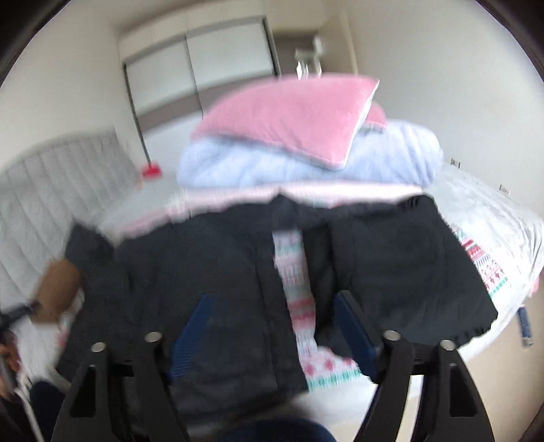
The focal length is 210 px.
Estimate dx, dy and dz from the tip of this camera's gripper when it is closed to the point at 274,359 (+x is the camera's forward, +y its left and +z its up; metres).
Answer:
(0.140, -0.003, -0.143)

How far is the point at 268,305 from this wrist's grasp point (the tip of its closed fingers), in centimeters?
24.5

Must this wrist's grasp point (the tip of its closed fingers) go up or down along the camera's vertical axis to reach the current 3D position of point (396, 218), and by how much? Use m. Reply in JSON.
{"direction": "up", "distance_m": 0.075}

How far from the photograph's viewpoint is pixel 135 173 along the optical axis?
5.157ft

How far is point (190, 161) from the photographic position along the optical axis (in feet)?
2.32

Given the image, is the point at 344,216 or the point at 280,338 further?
the point at 344,216

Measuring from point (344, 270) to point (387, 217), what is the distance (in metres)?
0.20

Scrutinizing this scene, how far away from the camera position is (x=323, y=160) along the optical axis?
510mm

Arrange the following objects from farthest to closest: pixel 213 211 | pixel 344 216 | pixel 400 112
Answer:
pixel 400 112, pixel 213 211, pixel 344 216

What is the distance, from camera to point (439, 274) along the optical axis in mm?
240

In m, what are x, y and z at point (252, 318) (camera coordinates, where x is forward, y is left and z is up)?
(0.335, 0.031, -0.138)

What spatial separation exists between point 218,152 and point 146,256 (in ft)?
1.46

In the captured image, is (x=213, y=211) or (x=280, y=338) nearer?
(x=280, y=338)

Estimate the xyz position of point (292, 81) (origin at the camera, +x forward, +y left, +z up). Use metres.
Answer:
(0.587, -0.075, 0.545)

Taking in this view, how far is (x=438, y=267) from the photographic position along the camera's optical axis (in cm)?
25.0

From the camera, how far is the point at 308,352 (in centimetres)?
28.0

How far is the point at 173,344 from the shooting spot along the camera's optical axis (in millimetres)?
68

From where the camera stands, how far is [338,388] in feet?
0.73

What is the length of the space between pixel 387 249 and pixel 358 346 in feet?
0.94

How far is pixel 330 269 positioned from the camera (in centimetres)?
31.7

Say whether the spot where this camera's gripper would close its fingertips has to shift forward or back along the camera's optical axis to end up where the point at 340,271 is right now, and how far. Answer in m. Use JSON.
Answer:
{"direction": "forward", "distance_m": 0.163}

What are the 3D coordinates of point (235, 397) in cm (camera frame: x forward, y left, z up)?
(22.1, 4.9, -22.0)

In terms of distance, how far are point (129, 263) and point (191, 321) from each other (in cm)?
57.6

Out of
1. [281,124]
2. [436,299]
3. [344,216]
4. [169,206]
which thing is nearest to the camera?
[436,299]

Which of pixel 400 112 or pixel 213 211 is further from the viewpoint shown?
pixel 400 112

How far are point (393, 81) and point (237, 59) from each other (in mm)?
1679

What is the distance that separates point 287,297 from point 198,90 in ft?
7.80
